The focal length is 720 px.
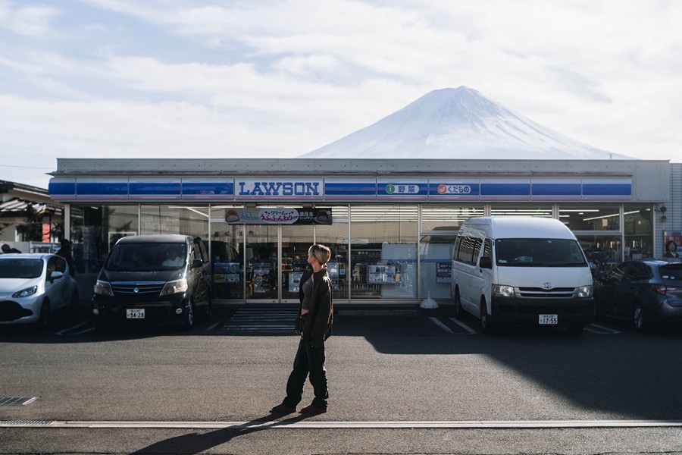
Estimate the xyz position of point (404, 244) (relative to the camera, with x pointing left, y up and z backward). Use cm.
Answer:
(-182, -49, -2056)

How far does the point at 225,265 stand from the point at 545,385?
1293 cm

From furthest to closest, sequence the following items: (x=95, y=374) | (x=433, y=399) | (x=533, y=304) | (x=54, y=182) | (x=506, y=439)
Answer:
(x=54, y=182), (x=533, y=304), (x=95, y=374), (x=433, y=399), (x=506, y=439)

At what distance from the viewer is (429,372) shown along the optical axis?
31.5 ft

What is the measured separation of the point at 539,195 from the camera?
20.0 m

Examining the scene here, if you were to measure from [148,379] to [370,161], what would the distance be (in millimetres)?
12049

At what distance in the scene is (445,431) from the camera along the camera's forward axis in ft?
21.5

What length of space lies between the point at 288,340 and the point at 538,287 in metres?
4.75

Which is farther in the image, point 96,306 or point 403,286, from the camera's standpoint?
point 403,286

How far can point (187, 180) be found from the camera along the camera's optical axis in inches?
775

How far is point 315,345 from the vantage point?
725 centimetres

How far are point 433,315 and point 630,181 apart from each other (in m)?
7.13

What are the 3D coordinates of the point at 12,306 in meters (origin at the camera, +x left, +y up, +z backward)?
(6.47, -1.56, -14.08)

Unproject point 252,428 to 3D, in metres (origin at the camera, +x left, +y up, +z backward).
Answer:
(0.83, -1.87, -6.69)

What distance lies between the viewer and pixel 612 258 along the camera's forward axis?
806 inches

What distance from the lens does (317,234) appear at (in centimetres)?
2039

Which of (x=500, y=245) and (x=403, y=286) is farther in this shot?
(x=403, y=286)

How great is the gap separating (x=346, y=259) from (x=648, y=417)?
13689mm

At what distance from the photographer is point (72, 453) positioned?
583 centimetres

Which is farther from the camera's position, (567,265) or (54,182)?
(54,182)

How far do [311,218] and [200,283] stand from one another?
4981 millimetres

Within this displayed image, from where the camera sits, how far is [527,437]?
6.38m

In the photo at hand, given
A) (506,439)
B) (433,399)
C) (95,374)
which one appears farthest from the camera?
(95,374)
